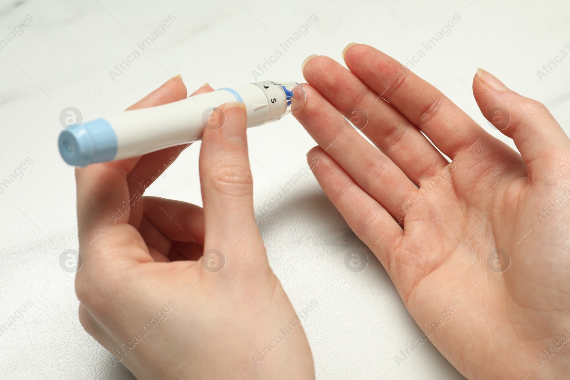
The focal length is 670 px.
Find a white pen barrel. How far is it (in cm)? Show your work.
Position in the image: (174, 122)
Edge pixels: (59, 149), (304, 91)
Apparent size = √((304 - 59)² + (149 - 91)²) = 252 px
Physical size ≈ 10.0 cm
Depth = focal length · physical size / apparent size = 670 · 10.0 / 252 = 26.6 cm
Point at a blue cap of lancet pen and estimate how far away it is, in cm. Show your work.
Position in the image: (88, 143)
Edge pixels: (59, 149), (116, 137)
Apparent size = √((116 - 59)² + (149 - 137)²) = 58 px
Physical size ≈ 2.1 cm
Depth = focal length · physical size / apparent size = 670 · 2.1 / 58 = 24.3 cm
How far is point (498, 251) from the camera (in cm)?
32.5
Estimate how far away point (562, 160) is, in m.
0.30
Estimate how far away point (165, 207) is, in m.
0.33
